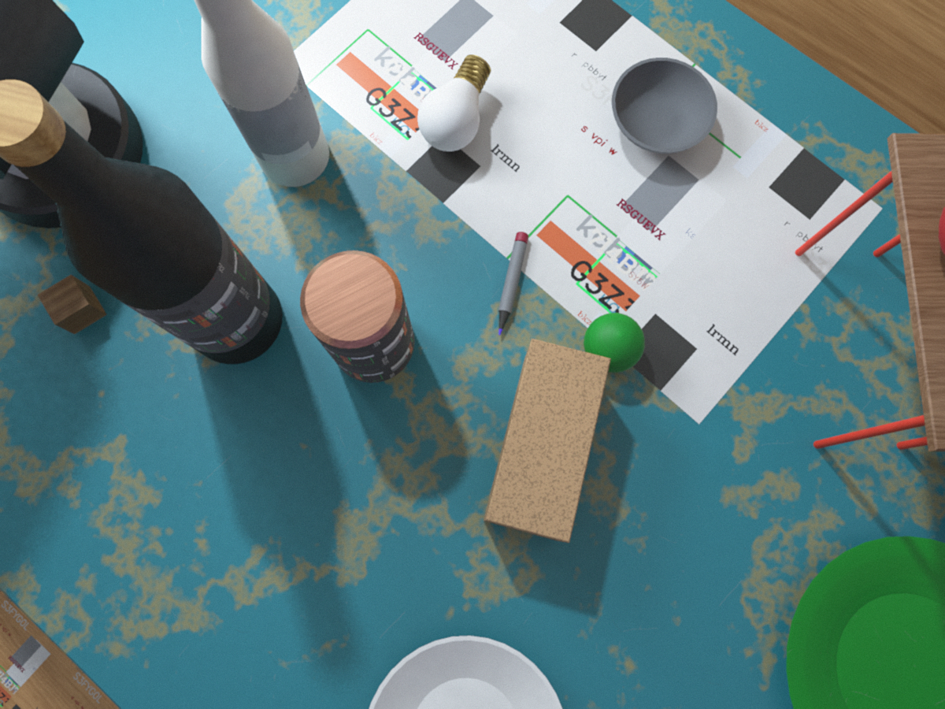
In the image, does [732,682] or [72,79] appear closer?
[732,682]

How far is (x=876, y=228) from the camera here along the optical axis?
1.999 feet

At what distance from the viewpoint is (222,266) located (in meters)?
0.444

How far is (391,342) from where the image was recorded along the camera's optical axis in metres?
0.487

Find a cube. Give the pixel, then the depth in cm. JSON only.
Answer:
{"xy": [72, 304], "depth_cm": 55.7}

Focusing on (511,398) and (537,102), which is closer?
(511,398)

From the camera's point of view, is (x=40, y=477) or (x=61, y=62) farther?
(x=40, y=477)

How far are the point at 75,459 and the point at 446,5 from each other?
0.495m

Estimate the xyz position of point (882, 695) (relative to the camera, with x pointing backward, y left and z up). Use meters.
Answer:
(-0.522, -0.295, -0.245)

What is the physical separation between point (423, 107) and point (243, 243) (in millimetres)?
185

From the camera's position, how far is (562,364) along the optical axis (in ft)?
1.677

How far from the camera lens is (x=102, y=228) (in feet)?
1.181

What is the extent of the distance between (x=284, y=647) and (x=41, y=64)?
1.445ft

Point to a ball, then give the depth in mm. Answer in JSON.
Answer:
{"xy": [615, 340], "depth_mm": 537}

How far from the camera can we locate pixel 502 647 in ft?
1.672

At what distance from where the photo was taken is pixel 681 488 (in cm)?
55.9

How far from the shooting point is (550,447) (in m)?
0.498

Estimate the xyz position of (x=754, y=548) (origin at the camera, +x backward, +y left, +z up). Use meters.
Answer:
(-0.549, -0.214, -0.147)

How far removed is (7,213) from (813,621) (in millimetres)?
693
